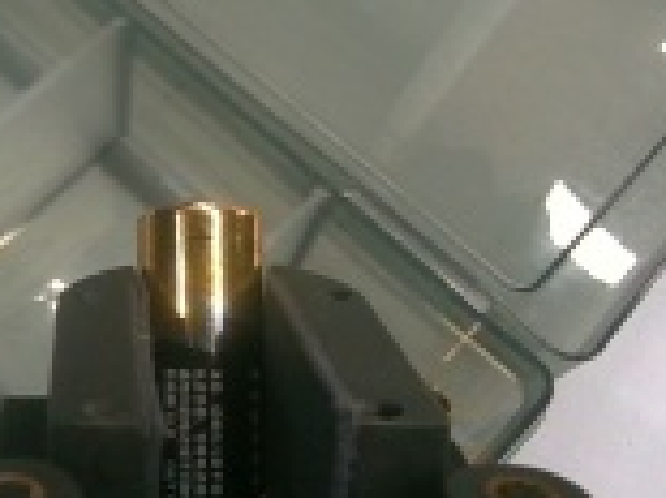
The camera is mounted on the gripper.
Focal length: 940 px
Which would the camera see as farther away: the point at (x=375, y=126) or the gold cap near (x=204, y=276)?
The point at (x=375, y=126).
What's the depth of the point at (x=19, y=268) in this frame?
18.6 centimetres.
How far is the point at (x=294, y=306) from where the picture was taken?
9.6 centimetres.
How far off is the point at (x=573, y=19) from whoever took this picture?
23.9 centimetres.
